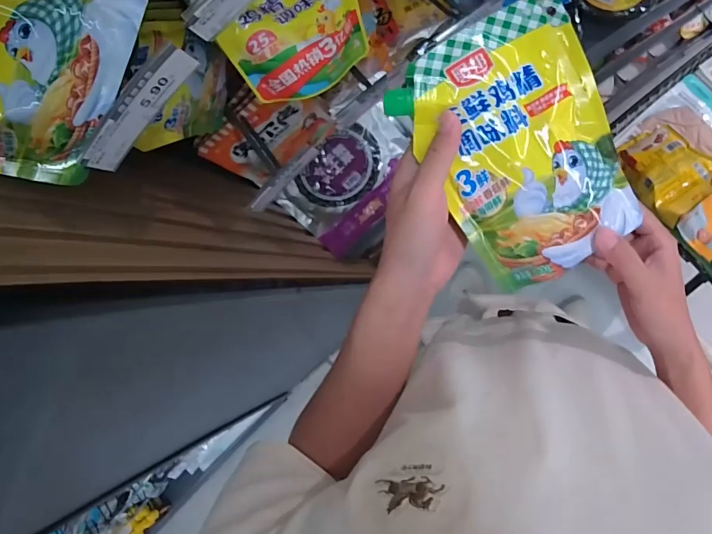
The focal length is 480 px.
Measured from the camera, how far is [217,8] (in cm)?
26.6

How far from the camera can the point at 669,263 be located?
32.8 cm

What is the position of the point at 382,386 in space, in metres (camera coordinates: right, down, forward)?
(0.021, 0.101, 0.395)

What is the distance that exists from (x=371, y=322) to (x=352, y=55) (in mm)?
265

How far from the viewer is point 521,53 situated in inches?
11.38

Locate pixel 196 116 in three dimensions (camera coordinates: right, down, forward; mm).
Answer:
(-198, -174, 519)

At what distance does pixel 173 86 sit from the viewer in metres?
0.299

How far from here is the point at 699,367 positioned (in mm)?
323

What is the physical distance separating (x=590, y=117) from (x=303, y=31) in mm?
262

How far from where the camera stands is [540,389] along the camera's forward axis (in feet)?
1.000

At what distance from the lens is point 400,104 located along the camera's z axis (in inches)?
12.57

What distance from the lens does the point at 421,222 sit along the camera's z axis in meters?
0.330

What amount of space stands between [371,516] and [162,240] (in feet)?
1.519

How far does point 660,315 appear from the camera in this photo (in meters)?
0.325

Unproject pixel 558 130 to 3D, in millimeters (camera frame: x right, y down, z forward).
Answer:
(136, -99, 302)

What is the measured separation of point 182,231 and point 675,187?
79.0 centimetres
